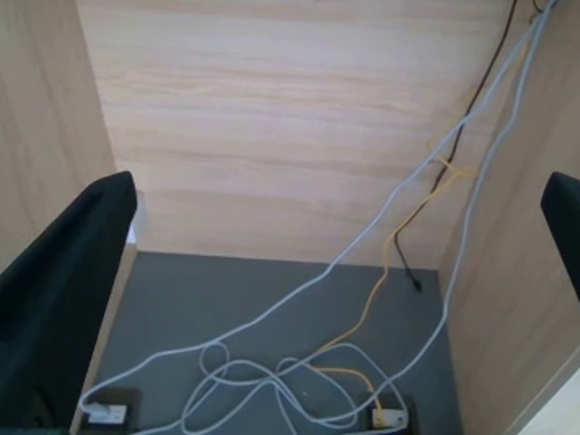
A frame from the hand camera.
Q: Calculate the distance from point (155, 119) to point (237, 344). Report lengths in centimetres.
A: roughly 51.7 cm
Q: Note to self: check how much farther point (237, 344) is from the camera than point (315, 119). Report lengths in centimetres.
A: 17.6 cm more distance.
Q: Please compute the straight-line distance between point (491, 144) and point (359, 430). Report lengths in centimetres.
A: Looks like 62.9 cm.
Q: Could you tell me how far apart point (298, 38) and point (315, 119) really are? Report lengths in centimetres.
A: Approximately 17.2 cm.
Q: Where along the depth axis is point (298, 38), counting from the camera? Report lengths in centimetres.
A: It's 94.7 cm away.
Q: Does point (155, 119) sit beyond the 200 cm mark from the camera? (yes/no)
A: No.
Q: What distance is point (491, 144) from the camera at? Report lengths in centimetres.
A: That's 106.9 cm.
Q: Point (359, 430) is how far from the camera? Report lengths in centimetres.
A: It's 113.1 cm away.
